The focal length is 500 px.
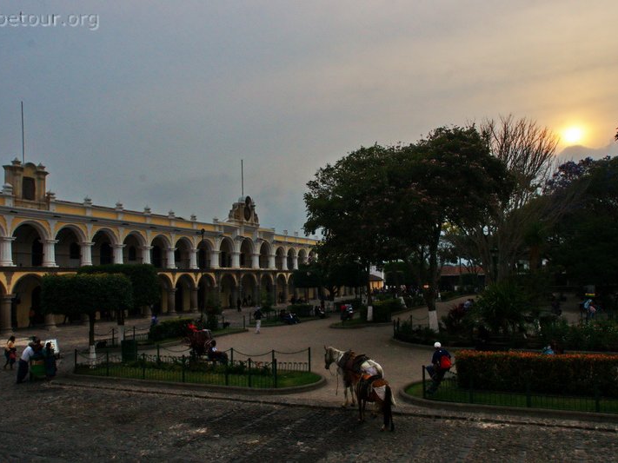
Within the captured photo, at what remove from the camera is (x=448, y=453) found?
819cm

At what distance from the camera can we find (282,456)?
826cm

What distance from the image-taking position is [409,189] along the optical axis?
1929 centimetres

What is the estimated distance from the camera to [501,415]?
10129mm

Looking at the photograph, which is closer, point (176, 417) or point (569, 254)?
point (176, 417)

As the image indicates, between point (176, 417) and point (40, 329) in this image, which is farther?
point (40, 329)

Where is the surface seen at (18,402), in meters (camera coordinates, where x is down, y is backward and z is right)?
(4.31, -12.51, -7.31)

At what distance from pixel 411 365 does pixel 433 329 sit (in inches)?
204

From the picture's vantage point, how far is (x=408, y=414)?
1034cm

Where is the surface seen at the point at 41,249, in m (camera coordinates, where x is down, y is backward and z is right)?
(1.30, -35.22, -18.98)

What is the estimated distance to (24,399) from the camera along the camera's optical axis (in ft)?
42.2

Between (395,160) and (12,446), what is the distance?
16885mm

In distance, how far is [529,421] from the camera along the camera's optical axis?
9.64m

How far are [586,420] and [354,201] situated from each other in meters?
14.7

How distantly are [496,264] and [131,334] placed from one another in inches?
895

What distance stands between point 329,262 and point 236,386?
18757 mm

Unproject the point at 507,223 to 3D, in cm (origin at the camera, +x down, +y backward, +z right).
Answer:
(-46, -2983, 1173)

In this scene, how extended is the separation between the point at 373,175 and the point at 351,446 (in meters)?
13.7

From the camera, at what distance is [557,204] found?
34.4m

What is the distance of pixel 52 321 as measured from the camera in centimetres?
3136

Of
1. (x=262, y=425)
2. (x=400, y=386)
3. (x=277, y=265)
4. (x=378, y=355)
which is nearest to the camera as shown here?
(x=262, y=425)

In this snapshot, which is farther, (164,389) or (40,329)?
(40,329)

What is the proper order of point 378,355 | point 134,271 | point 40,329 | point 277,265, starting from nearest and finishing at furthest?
point 378,355, point 134,271, point 40,329, point 277,265
